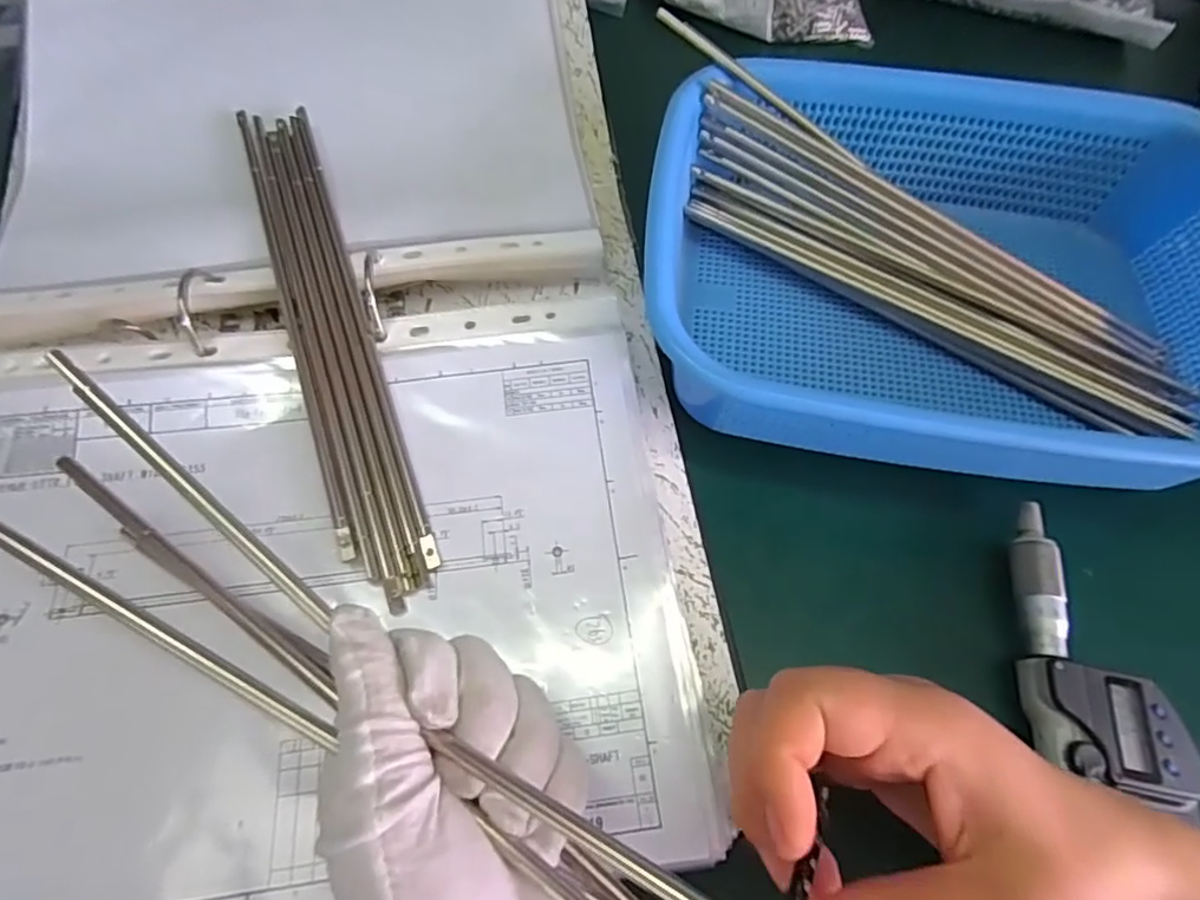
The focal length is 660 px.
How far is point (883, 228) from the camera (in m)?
0.300
